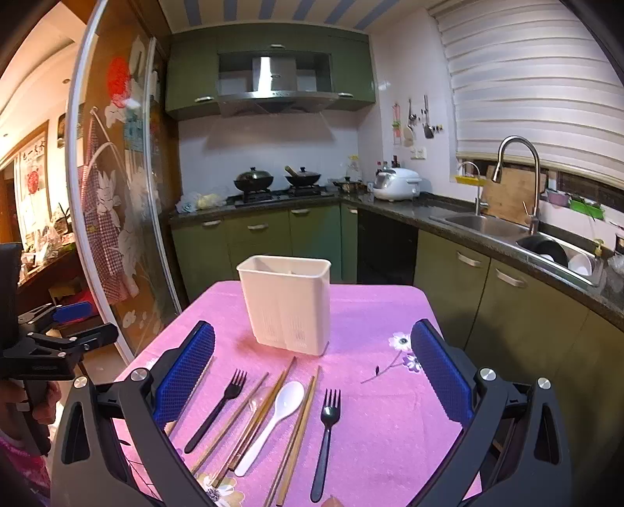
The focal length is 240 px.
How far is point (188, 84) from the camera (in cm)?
130.1
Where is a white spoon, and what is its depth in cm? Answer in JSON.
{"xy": [273, 421], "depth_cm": 26.5}
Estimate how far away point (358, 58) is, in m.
1.56
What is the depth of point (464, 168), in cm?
127.4
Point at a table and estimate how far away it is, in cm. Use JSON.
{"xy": [390, 421], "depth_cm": 25.3}
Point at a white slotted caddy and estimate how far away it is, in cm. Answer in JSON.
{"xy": [287, 304], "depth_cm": 36.4}
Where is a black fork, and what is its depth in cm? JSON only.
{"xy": [217, 412], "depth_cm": 27.7}
